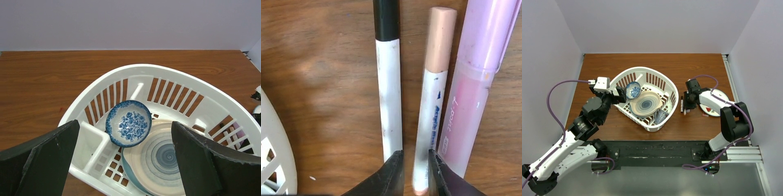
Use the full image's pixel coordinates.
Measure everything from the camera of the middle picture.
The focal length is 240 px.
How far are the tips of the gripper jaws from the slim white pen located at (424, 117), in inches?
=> 1.0
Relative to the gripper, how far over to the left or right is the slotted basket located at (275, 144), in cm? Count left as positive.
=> 8.4
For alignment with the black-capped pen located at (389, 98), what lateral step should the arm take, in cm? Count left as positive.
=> 1.5
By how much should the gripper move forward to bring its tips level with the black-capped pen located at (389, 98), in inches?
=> 0.8
